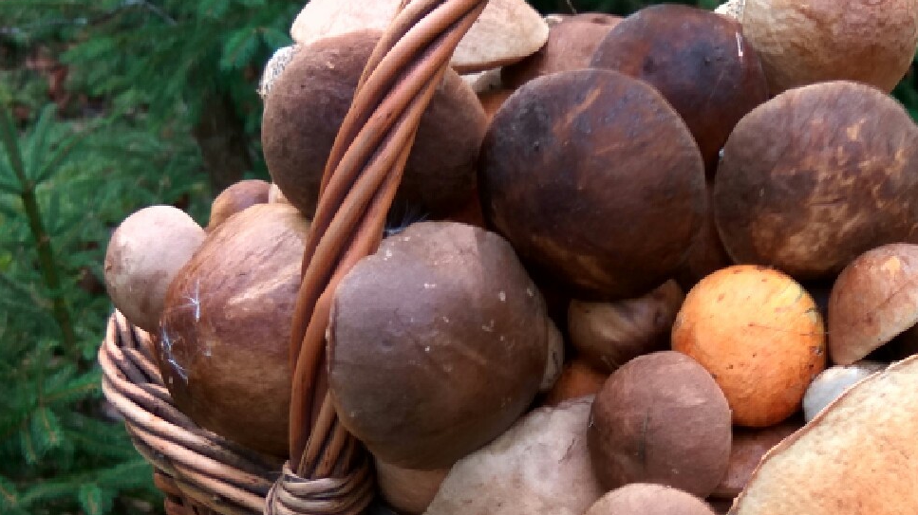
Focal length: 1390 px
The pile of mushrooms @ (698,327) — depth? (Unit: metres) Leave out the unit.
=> 0.481
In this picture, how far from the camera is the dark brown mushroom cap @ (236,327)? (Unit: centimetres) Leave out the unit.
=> 45.8
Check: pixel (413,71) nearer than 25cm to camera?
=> Nope
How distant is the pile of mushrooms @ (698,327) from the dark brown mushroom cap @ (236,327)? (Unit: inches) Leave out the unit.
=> 6.1
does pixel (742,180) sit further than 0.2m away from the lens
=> Yep
